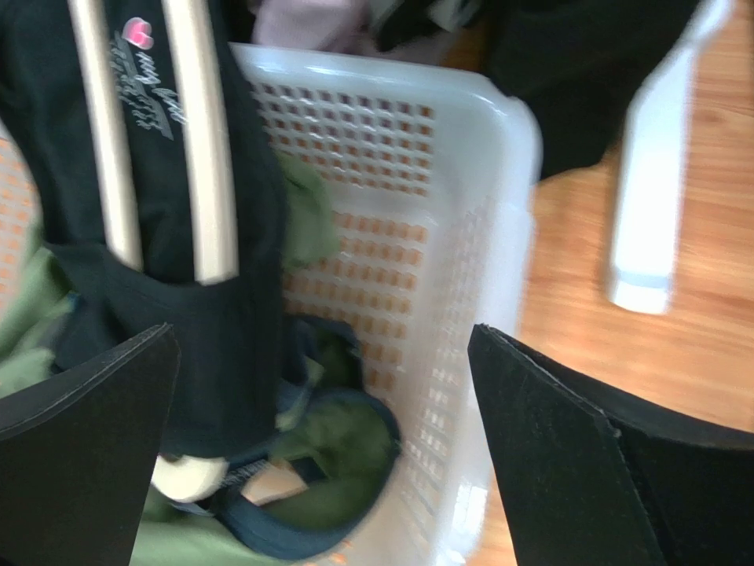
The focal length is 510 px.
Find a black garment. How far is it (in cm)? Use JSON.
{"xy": [224, 315], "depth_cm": 19.5}
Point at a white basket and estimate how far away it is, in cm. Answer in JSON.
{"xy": [419, 144], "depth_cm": 27.0}
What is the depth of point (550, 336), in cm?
30.4
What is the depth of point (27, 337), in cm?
31.1
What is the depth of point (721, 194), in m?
0.298
